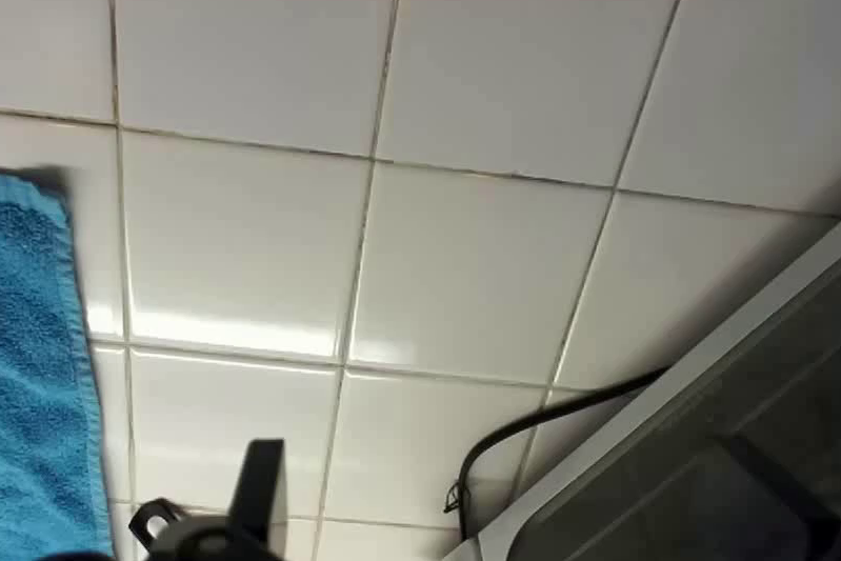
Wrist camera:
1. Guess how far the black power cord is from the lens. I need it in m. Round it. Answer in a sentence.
The camera is separated from the black power cord by 0.46 m.
